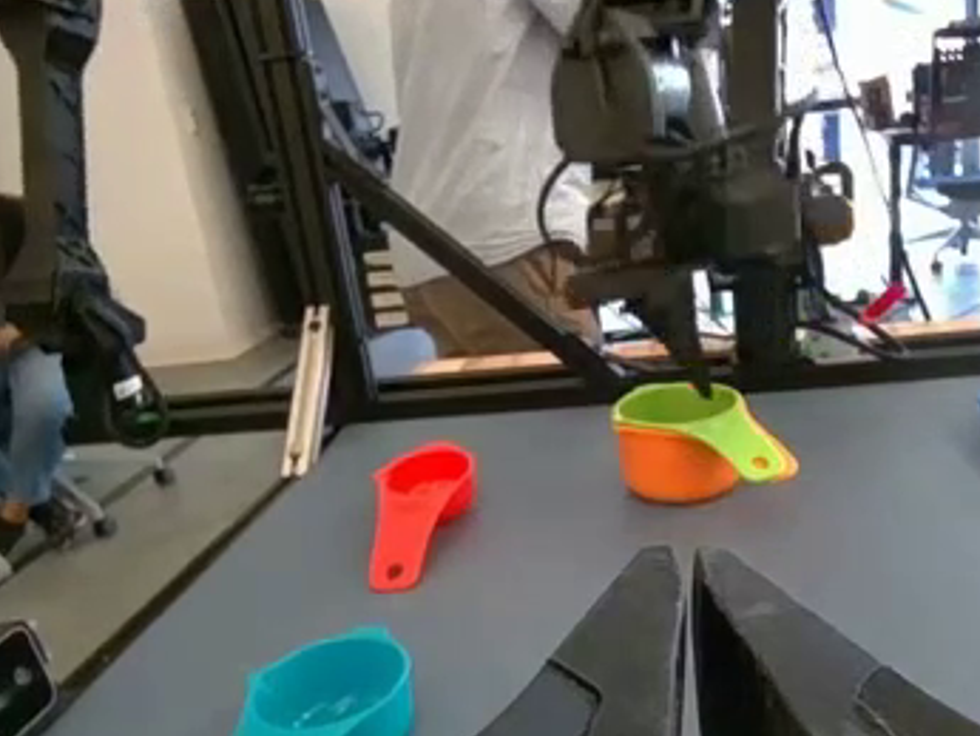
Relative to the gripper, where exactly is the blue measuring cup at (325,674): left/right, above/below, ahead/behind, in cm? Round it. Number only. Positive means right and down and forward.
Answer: (-14, +18, +25)
